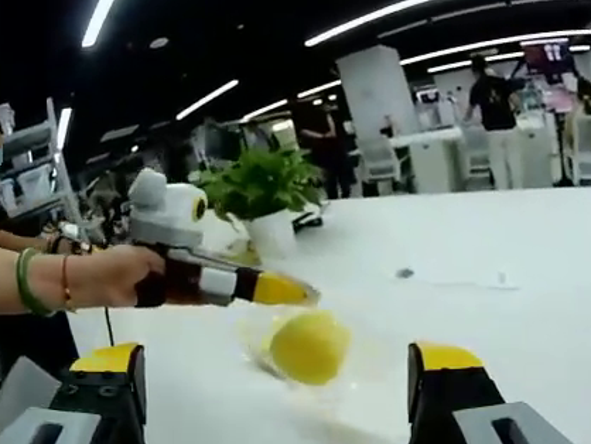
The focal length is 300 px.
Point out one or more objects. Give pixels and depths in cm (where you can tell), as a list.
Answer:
- yellow block (307, 345): 26.7 cm
- potted plant (266, 187): 83.3 cm
- table (529, 307)

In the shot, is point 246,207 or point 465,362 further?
point 246,207

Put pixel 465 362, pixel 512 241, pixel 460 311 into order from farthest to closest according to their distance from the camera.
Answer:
pixel 512 241
pixel 460 311
pixel 465 362

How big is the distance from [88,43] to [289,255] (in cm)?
276.2

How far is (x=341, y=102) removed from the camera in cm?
552.8

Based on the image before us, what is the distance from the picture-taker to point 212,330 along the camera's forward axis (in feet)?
1.875

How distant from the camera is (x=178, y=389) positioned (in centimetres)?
40.5

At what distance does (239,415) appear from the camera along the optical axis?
0.339m

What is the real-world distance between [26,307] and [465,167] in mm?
3540

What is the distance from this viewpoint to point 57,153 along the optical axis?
69.83 inches

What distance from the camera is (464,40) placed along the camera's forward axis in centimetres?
458.5

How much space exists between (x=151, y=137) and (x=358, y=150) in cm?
379.0

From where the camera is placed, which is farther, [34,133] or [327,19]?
[327,19]

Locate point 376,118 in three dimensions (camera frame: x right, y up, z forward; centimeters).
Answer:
(159.9, 200.3, 542.7)

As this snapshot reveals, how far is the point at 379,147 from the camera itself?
3.399m

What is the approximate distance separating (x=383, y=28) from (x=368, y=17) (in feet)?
5.171

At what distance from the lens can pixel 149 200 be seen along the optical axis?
26.0 cm

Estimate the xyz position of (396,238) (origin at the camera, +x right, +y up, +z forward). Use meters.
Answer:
(0.274, -0.044, 0.780)
